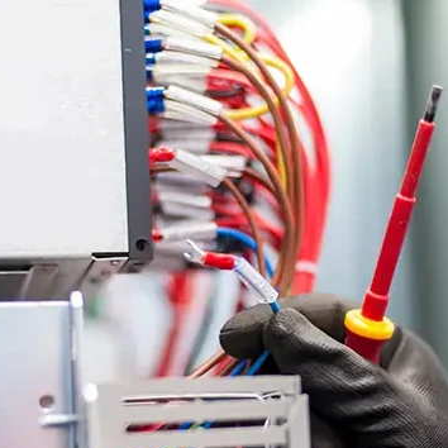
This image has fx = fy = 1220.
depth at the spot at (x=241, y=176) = 74.0 centimetres.
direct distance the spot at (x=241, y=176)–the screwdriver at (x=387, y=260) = 18.1 centimetres.
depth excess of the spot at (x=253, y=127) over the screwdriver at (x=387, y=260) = 16.4 centimetres.
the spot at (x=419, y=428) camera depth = 60.3 centimetres.
